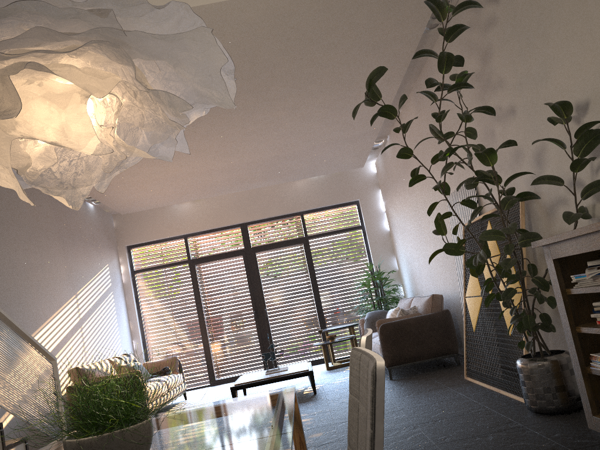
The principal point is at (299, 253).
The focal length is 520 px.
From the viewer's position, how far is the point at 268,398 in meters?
2.08

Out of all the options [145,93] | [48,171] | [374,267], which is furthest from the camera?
[374,267]

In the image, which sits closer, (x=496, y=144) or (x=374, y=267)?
(x=496, y=144)

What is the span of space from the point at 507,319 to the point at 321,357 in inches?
227

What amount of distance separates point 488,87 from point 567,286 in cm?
210

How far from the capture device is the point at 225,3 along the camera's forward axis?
12.9ft

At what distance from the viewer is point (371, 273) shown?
359 inches

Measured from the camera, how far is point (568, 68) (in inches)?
131

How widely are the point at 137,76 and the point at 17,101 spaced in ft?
1.00

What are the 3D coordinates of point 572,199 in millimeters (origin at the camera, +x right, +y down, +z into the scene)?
(1877, -372, 3571)

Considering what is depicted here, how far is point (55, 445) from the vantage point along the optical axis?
2002 millimetres

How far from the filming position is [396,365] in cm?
634

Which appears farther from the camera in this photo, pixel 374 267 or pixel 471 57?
pixel 374 267

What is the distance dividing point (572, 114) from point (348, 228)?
21.9ft

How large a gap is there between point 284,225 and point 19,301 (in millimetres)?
5147

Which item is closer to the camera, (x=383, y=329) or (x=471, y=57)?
(x=471, y=57)

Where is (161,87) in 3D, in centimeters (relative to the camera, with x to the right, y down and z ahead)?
(-44, -53, 164)

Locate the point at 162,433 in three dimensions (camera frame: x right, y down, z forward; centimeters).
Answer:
(-48, 62, 179)

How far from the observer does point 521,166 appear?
4208 mm

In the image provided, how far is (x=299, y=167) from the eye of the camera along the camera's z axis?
8801 millimetres

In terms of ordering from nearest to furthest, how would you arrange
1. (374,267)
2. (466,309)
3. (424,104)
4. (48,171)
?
(48,171), (466,309), (424,104), (374,267)

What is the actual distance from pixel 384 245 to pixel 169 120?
335 inches

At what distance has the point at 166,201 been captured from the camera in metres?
9.26
